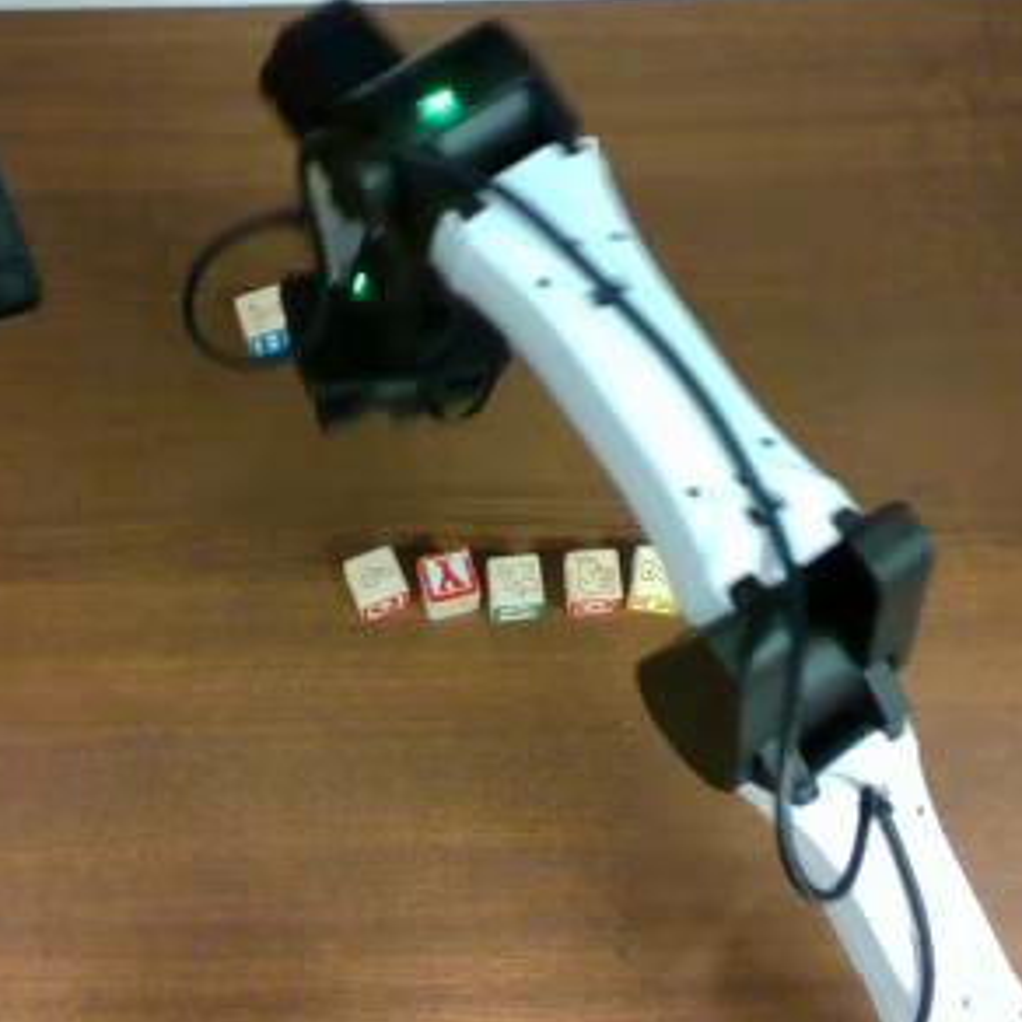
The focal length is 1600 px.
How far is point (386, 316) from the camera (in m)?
0.71
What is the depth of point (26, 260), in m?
0.63
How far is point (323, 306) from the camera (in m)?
0.75
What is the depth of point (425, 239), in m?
0.62
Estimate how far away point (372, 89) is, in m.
0.59
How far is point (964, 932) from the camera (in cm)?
65.4
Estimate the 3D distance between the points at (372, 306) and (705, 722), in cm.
23.4
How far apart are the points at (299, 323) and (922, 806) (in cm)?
34.2
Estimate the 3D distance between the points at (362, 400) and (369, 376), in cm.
1.3
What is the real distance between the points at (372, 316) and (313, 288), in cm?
4.9
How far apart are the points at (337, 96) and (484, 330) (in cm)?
15.4
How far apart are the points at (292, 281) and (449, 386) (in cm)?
8.9
